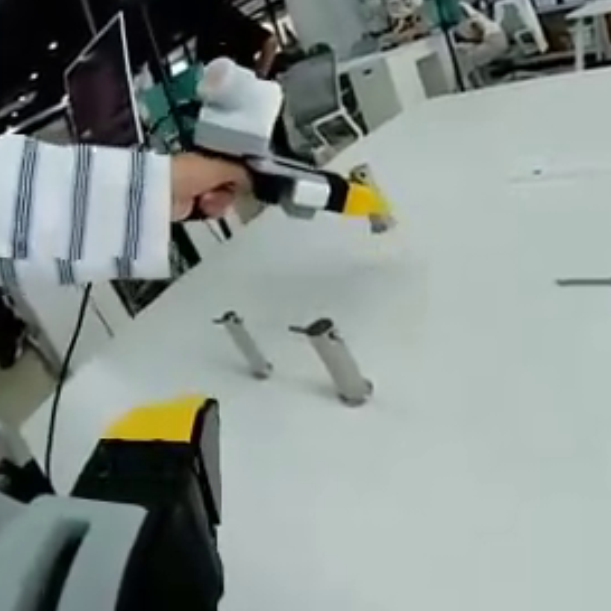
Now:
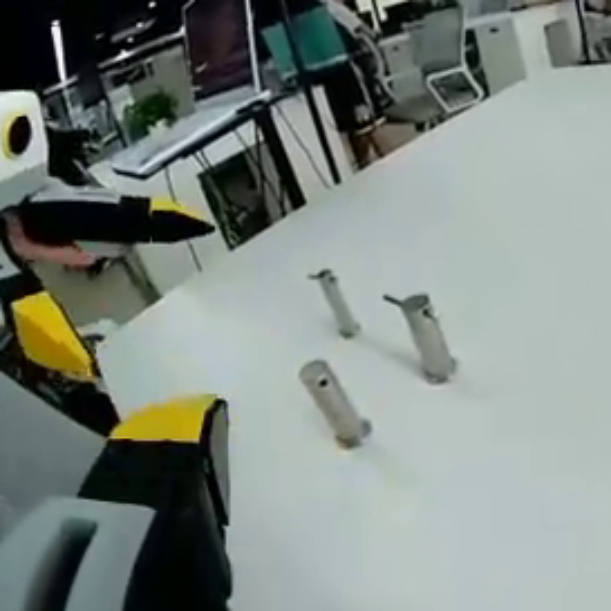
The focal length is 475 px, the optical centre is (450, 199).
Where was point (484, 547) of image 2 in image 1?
[435, 551]
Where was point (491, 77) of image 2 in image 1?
[368, 116]
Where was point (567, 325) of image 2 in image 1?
[471, 331]
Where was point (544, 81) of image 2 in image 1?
[422, 111]
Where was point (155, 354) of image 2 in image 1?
[79, 423]
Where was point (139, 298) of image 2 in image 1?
[50, 382]
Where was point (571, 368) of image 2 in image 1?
[483, 368]
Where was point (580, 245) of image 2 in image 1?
[472, 256]
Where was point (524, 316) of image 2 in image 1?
[429, 330]
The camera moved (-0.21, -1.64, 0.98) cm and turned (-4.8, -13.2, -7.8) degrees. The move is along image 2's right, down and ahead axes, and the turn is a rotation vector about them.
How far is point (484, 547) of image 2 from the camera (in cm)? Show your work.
In image 1: (435, 551)
Lens distortion: too large to triangulate
Depth by eye ≈ 19.3 cm
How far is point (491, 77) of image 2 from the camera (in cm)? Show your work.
In image 1: (368, 116)
Lens distortion: small
Without the rotation = (368, 116) rotated by (4.8, 13.2, 7.8) degrees = (492, 72)
Parallax in y = 72 − 77 = -5 px, too small to triangulate
Depth by eye ≈ 372.3 cm
